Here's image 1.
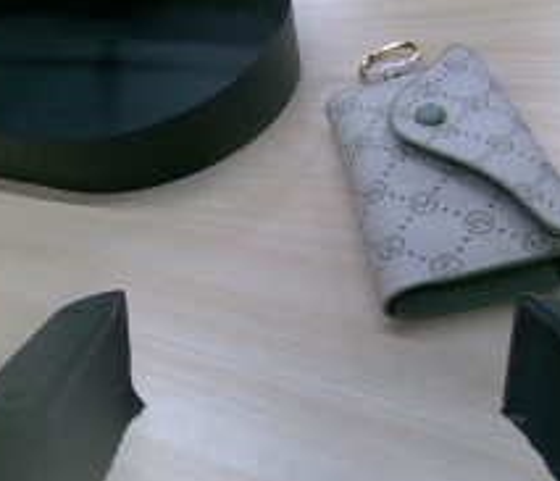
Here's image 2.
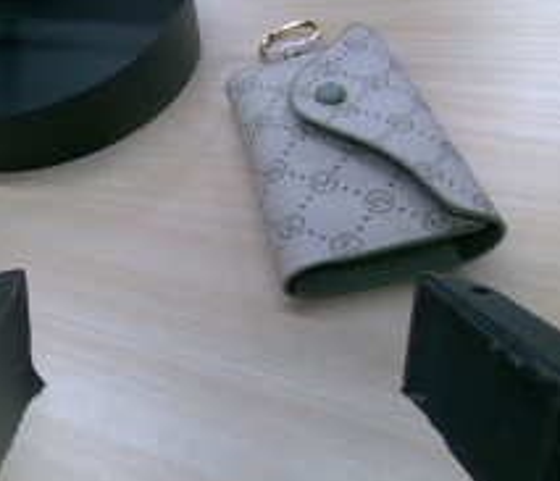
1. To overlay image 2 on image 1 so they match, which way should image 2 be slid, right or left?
Right.
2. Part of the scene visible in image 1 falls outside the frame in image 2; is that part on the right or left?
Left.
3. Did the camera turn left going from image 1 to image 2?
No.
